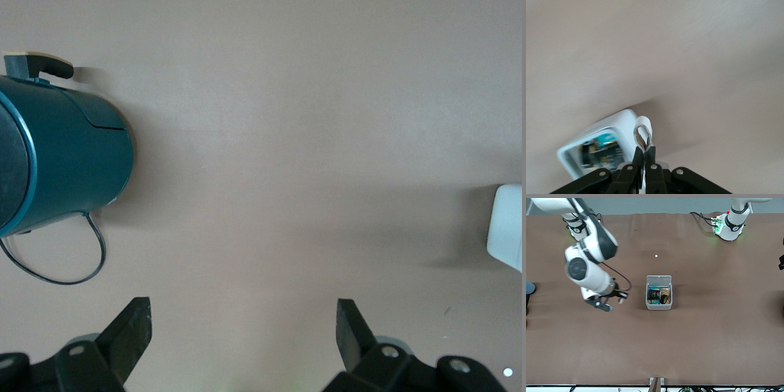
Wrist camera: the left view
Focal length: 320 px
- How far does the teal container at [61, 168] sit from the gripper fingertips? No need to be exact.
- 38 cm
